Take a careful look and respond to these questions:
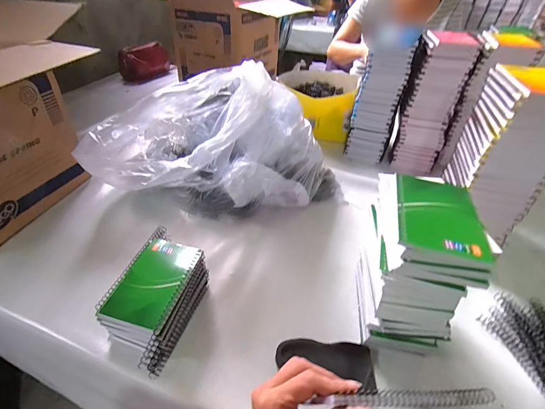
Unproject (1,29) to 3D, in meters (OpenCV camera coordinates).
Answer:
(-0.669, -0.431, 0.714)

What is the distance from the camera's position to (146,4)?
4.500ft

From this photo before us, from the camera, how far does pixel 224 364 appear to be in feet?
1.289

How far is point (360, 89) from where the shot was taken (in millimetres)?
737

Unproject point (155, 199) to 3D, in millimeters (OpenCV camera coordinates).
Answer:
(-259, -9, 663)

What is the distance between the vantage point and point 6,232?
1.735ft

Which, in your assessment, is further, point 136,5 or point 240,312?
point 136,5

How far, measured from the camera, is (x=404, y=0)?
113.2cm

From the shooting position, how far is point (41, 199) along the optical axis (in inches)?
22.95

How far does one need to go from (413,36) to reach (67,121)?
3.939 ft

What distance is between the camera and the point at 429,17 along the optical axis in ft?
3.876

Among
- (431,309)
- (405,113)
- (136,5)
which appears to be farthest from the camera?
(136,5)

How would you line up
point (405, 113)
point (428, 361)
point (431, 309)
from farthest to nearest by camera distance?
1. point (405, 113)
2. point (428, 361)
3. point (431, 309)

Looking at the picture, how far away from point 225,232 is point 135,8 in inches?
51.05

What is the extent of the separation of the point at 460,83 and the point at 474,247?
19.64 inches

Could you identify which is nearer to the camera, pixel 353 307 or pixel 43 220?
pixel 353 307

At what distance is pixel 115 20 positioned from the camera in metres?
1.273

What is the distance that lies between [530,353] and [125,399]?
52.6 centimetres

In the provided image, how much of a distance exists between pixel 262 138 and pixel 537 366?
0.523 metres

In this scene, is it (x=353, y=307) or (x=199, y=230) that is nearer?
(x=353, y=307)

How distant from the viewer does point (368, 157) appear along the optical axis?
2.657 ft

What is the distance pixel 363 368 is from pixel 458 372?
0.129 metres

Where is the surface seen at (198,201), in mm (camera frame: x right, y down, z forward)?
(-146, -5, 599)
